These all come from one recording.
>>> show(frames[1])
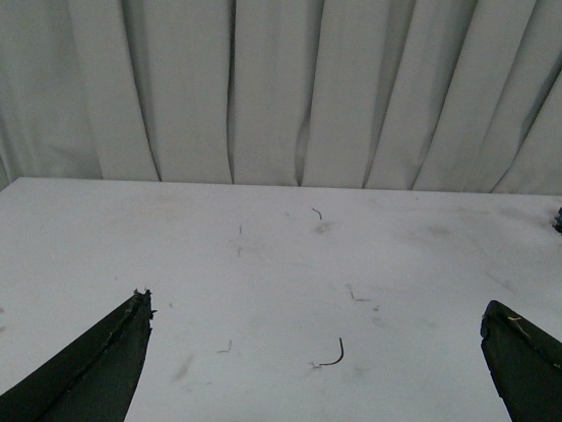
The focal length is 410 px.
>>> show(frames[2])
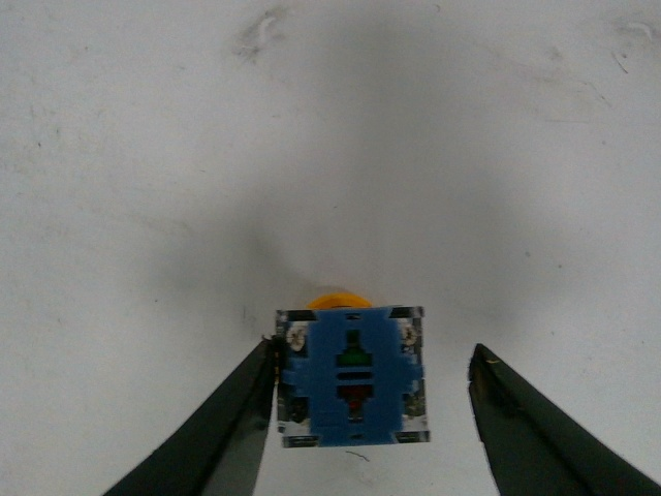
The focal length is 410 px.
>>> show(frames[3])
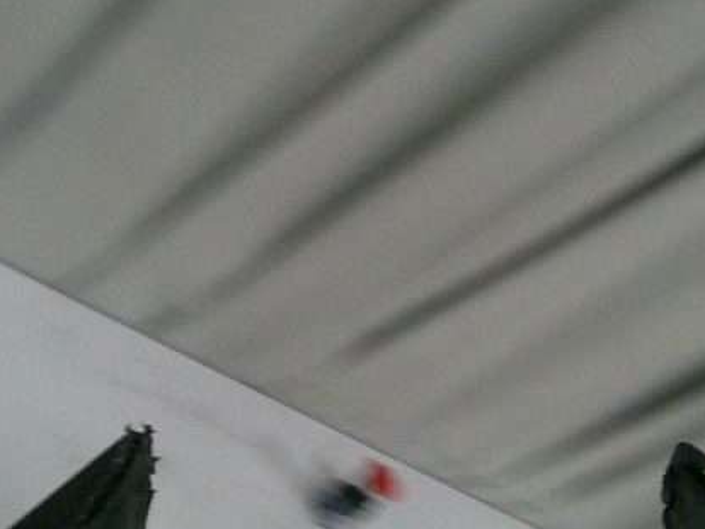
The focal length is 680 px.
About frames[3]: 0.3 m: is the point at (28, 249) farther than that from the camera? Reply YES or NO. YES
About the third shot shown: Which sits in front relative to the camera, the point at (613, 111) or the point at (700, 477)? Pretty sure it's the point at (700, 477).
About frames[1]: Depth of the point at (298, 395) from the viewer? I'd say 0.36 m.
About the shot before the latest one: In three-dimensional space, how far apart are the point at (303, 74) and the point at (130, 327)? It comes to 0.13 m.
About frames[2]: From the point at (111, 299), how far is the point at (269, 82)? About 0.11 m apart.
